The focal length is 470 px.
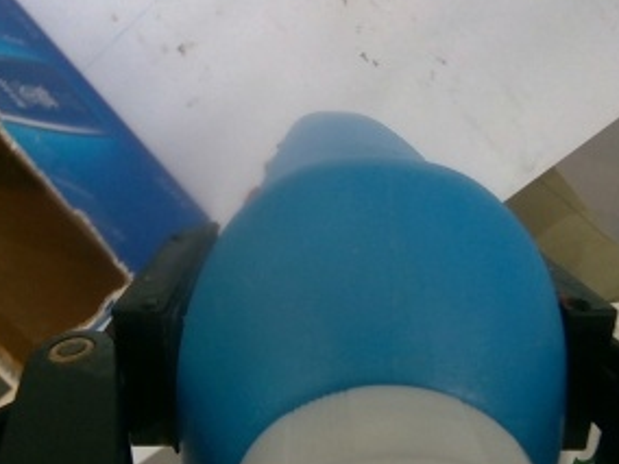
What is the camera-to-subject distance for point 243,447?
0.061 metres

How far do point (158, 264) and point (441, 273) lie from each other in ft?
0.172

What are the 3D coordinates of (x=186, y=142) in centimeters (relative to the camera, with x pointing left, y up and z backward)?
(10.5, 7.6, -39.9)

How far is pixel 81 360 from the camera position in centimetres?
6.7

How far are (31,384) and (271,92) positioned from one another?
0.353m

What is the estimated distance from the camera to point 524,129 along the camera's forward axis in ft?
1.287

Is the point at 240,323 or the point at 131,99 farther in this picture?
the point at 131,99

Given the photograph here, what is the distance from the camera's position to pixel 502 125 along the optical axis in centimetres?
39.2

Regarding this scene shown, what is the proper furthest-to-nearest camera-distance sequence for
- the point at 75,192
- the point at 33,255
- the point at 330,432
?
1. the point at 33,255
2. the point at 75,192
3. the point at 330,432

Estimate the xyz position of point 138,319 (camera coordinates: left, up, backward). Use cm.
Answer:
(2.7, -1.4, -7.4)

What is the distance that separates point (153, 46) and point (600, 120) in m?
0.372

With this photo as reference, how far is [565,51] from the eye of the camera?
381 mm

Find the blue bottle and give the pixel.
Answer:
[371, 314]

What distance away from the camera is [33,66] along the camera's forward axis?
0.320 m

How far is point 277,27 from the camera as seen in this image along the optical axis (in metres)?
0.379

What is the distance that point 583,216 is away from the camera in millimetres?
531

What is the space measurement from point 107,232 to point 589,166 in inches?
44.67

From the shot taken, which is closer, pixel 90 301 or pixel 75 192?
pixel 75 192
